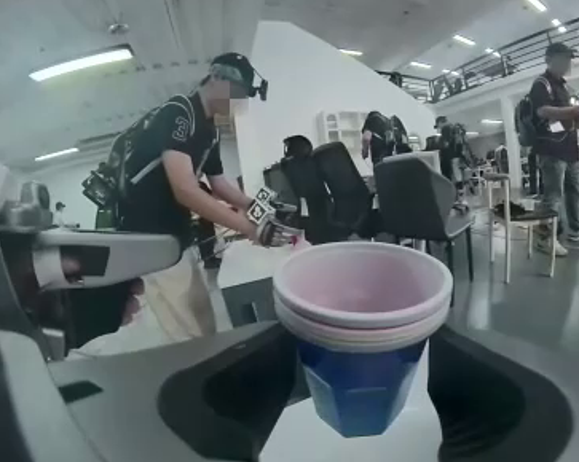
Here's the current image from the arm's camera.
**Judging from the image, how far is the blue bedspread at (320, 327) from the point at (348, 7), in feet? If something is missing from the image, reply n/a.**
n/a

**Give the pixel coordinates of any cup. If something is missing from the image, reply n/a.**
(361, 333)

